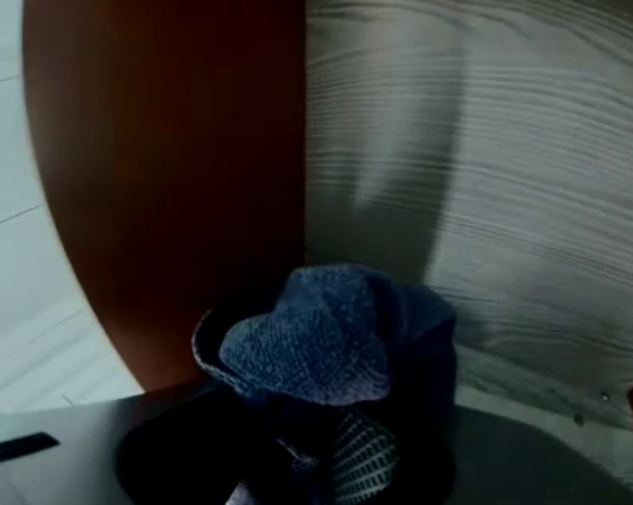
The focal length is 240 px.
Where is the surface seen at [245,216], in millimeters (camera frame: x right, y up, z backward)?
(-34, 17, -110)

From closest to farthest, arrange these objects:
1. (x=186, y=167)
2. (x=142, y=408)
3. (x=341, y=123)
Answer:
1. (x=142, y=408)
2. (x=186, y=167)
3. (x=341, y=123)

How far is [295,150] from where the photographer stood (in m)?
0.130

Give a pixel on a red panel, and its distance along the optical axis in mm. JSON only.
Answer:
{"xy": [166, 121], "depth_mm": 64}

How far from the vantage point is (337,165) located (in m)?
0.135

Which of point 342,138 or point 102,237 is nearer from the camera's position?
point 102,237

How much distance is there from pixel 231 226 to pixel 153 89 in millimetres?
63

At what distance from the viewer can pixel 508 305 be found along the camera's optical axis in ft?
0.389

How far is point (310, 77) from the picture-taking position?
0.386ft

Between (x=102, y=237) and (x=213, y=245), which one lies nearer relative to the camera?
(x=102, y=237)

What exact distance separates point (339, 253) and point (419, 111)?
0.312 ft

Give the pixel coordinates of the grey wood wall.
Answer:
(532, 169)

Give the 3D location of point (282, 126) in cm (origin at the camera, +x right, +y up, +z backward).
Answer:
(-1.7, 6.6, -11.5)

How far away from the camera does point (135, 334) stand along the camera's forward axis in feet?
0.237

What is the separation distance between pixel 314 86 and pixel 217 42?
0.208 feet

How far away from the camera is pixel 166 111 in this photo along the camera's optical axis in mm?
63

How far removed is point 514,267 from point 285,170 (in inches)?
5.32

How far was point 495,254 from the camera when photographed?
11.3 centimetres

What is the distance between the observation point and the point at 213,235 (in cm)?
9.6

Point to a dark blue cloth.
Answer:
(325,327)
